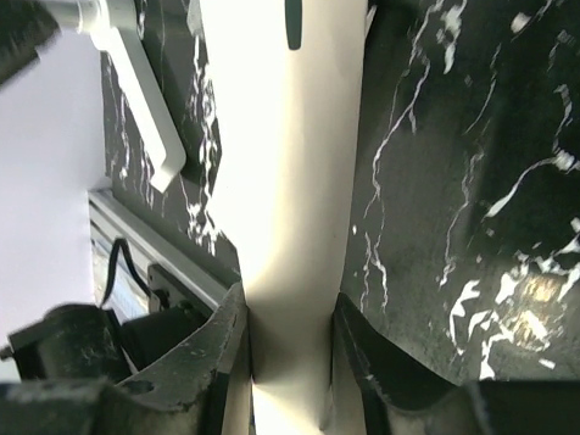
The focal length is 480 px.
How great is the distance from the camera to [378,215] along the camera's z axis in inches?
10.32

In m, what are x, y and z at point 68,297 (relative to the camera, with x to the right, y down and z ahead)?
(-0.319, 0.116, 0.687)

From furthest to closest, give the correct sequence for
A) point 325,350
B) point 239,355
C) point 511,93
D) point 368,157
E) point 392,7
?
point 368,157
point 392,7
point 511,93
point 325,350
point 239,355

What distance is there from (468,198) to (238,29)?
0.521 feet

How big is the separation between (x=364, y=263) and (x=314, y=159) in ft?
0.595

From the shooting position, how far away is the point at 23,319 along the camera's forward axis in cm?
65.7

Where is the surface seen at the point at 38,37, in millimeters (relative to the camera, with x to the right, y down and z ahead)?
(-79, -56, 152)

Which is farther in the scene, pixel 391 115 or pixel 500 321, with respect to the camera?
pixel 391 115

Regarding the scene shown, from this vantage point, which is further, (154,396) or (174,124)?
(174,124)

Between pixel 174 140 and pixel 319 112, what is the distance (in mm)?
343

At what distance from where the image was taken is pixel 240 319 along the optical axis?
0.115 metres

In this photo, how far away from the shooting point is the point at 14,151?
0.577m

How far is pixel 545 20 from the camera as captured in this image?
0.182 meters

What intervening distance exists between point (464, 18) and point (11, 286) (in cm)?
64.0

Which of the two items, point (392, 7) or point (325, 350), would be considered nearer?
point (325, 350)

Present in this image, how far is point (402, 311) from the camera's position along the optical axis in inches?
10.13

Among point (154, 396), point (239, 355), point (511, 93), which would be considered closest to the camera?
point (154, 396)

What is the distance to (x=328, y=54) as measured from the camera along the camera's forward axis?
93 millimetres

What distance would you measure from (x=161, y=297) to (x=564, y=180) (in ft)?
1.302

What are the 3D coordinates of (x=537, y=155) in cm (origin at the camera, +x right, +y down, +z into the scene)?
(10.0, -2.5, 19.1)

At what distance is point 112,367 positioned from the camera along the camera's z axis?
0.346 m

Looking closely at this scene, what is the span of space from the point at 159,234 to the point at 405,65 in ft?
1.130

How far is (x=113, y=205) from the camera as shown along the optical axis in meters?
0.600
